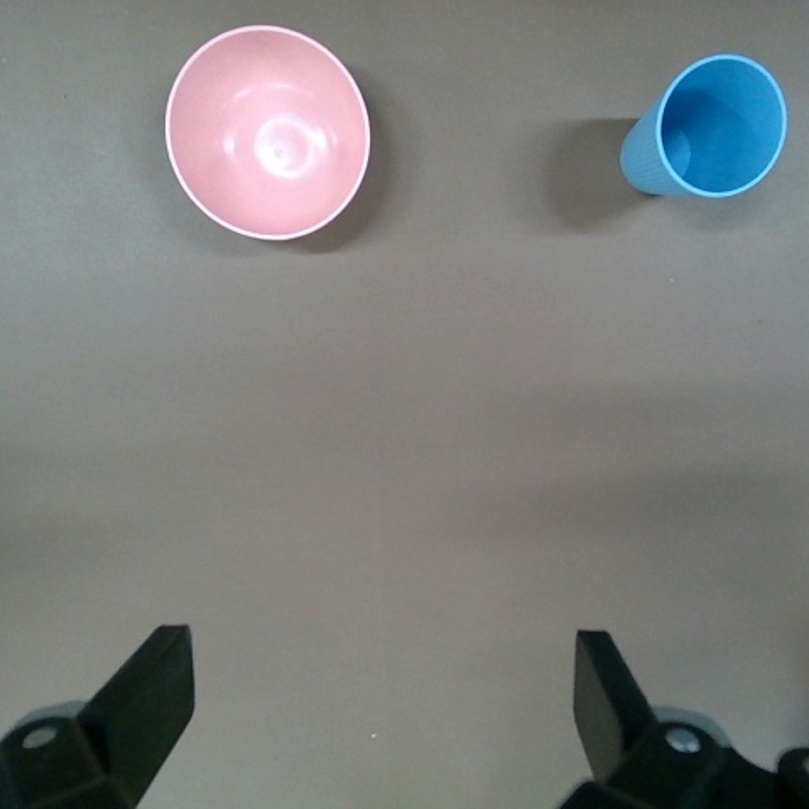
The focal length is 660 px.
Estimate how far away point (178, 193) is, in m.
0.491
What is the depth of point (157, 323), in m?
0.509
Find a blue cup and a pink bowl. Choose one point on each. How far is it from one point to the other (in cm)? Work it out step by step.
Blue cup: pixel (708, 141), depth ~ 47.9 cm
Pink bowl: pixel (266, 108), depth ~ 46.8 cm
Gap across the image ~ 32.4 cm
Depth gap = 47.9 - 46.8 = 1.1 cm
Total distance = sqrt(gap across the image**2 + depth gap**2) = sqrt(32.4**2 + 1.1**2) = 32.4 cm
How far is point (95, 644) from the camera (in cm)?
56.0
